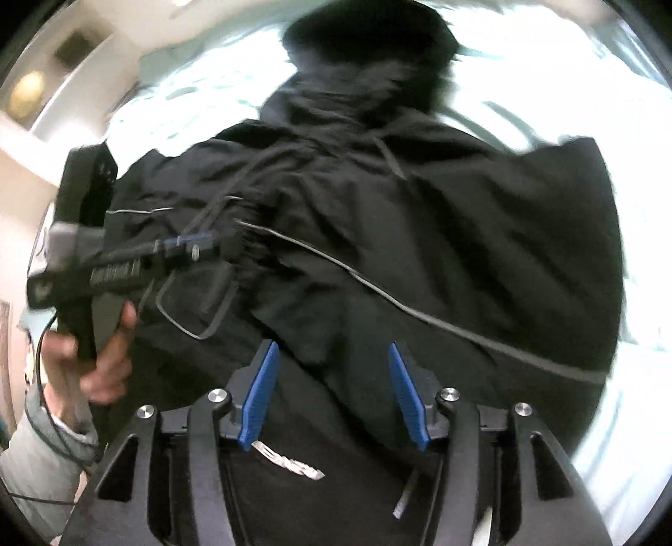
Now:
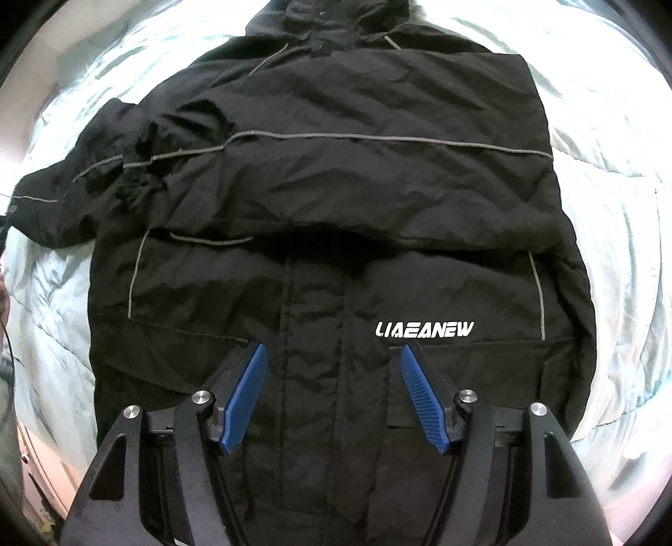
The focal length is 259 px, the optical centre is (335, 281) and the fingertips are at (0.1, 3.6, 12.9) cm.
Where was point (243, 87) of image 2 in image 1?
[224, 197]
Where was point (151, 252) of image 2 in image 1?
[148, 308]
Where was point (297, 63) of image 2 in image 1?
[273, 177]
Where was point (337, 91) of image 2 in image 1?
[286, 233]
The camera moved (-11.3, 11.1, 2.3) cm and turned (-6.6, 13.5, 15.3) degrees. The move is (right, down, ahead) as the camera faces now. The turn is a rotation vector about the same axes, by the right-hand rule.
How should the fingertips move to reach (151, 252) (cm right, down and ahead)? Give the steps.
In image 1: (148, 308)
Lens distortion: too large to triangulate
Depth ≈ 20.9 cm
Right of the camera ≈ -18.2 cm
Down from the camera ≈ -2.8 cm
Offset = (right, down, depth) − fingertips = (-18.2, -2.8, 20.9) − (0.1, 3.6, 12.9) = (-18.3, -6.4, 8.0) cm
Between the fingers? no
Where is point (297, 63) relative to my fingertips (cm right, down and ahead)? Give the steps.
In image 1: (273, 177)
Lens distortion: significant, but it mostly cancels in the depth
Without the rotation = (273, 177) rotated by (6.6, -13.5, -15.3) degrees = (163, 160)
Parallax in x = 163 − 297 = -134 px
Pixels from centre = 163 − 335 = -172 px
Depth = (focal length × move right − pixels from centre × move ahead) / parallax = (259 × (-11.3) − (-172) × 2.3) / (-134) = (-2926.7 − (-395.6)) / (-134) = -2531.1 / (-134) = 18.9 cm
Right of the camera ≈ -3.7 cm
Down from the camera ≈ -21.9 cm
Offset = (right, down, depth) − fingertips = (-3.7, -21.9, 18.9) − (0.1, 3.6, 12.9) = (-3.8, -25.5, 6.0) cm
Between the fingers? no
